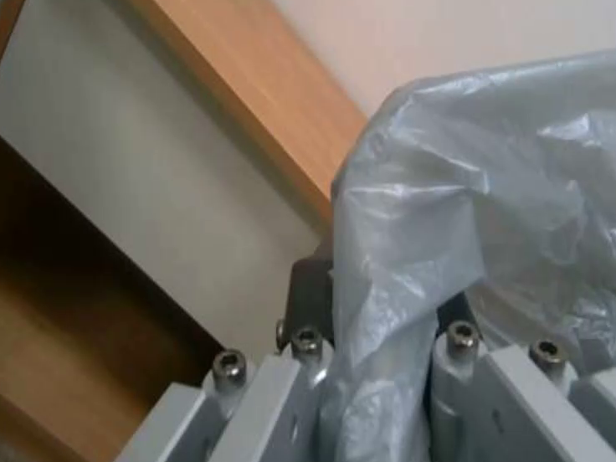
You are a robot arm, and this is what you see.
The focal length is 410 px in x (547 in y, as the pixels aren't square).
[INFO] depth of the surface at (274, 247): 0.367 m
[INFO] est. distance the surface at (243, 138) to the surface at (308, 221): 0.075 m
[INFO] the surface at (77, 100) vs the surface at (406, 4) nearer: the surface at (77, 100)
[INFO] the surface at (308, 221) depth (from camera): 0.354 m
